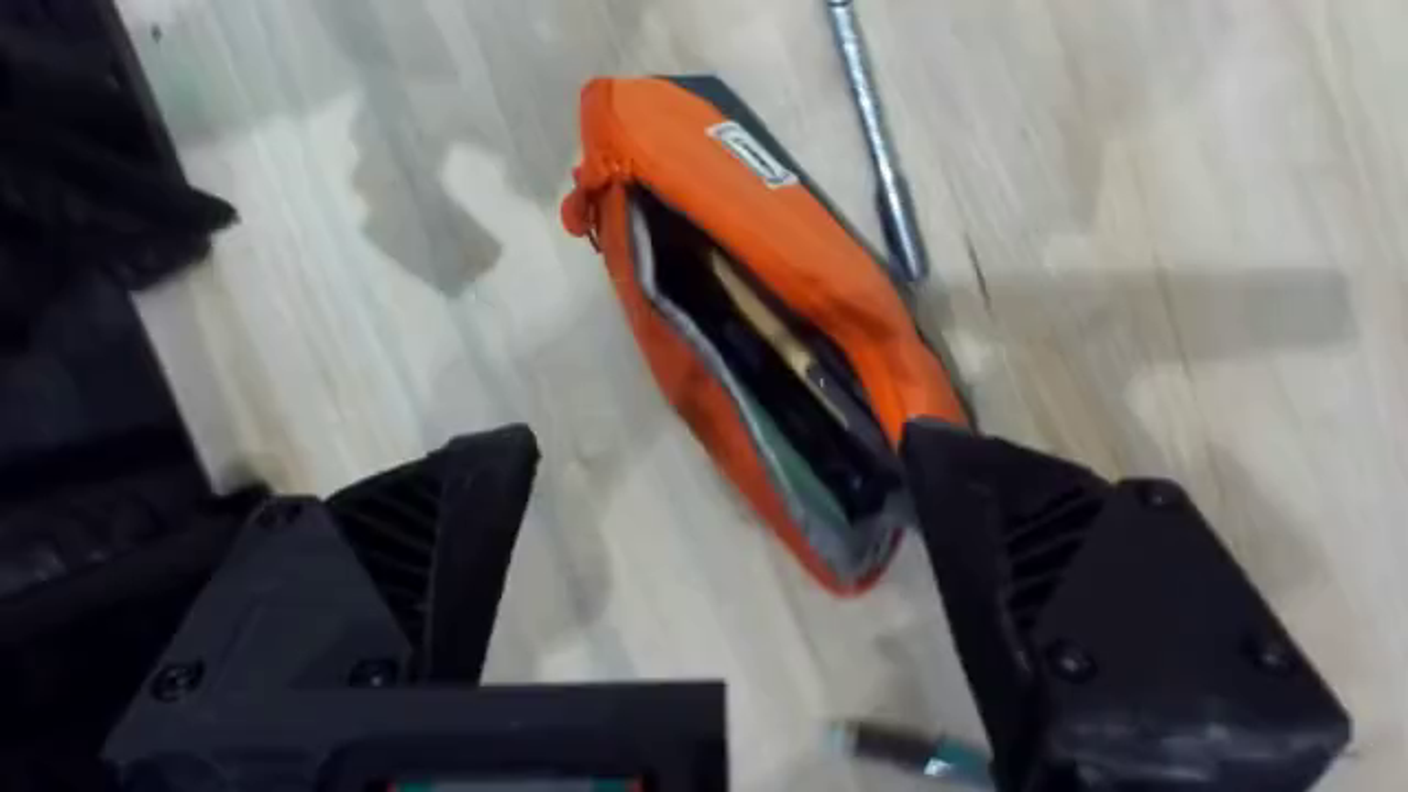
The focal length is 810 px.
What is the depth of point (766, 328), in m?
0.33
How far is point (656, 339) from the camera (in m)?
0.30
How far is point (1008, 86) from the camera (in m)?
0.33
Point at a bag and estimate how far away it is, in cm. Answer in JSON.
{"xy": [795, 364], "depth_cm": 33.4}
